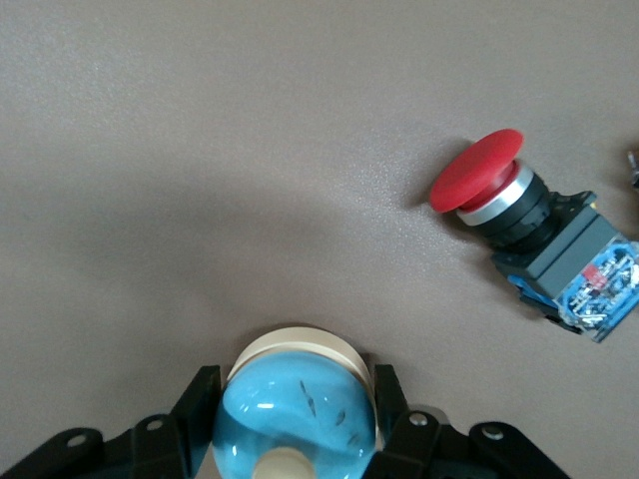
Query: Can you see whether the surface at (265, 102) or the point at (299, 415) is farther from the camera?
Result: the surface at (265, 102)
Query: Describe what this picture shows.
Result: Black gripper fingers are on either side of a shiny blue and cream rounded object on a greyish surface, with a red mushroom-shaped push button switch lying to the right.
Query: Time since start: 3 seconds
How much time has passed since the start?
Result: 3 seconds have passed since the start.
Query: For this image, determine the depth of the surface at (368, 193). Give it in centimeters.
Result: approximately 15.6 cm
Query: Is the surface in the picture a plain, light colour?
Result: Yes, it's plain and light.
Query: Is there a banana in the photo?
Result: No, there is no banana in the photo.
